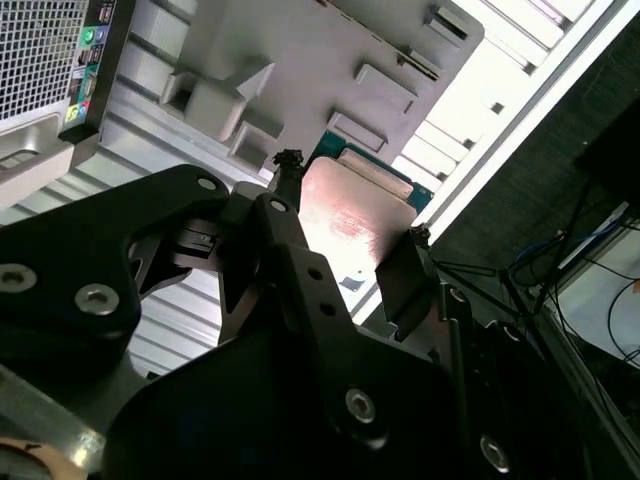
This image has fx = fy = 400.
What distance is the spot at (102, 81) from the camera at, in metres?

0.353 metres

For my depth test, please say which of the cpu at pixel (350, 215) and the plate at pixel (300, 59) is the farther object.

the plate

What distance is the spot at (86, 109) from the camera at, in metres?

0.365 metres

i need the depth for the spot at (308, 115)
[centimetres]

36.9 centimetres

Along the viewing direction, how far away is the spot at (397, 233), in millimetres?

146 millimetres

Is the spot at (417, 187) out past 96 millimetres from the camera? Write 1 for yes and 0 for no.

1

